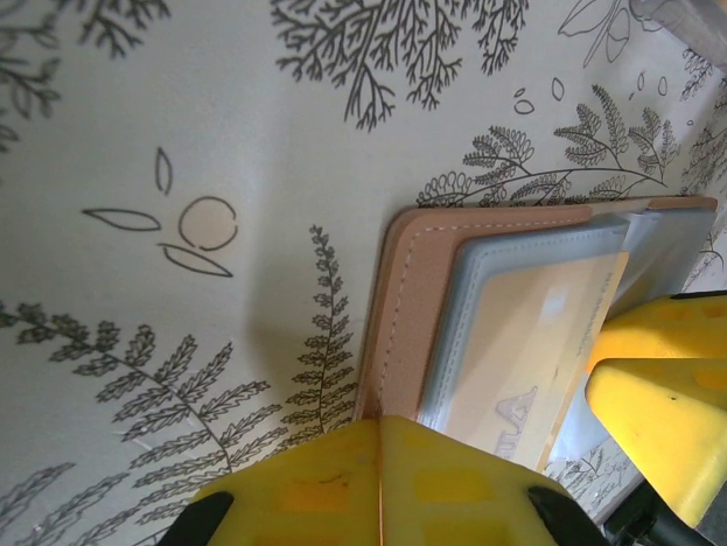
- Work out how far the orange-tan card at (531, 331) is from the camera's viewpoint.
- 104 millimeters
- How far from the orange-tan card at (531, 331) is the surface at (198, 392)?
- 73 millimeters
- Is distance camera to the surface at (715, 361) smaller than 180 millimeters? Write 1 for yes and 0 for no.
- 1
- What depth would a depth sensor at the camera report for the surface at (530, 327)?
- 103 millimeters
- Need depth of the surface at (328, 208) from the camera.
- 67 millimeters
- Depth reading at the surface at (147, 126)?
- 49 millimeters
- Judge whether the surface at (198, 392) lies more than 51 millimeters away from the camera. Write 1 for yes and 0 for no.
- 1
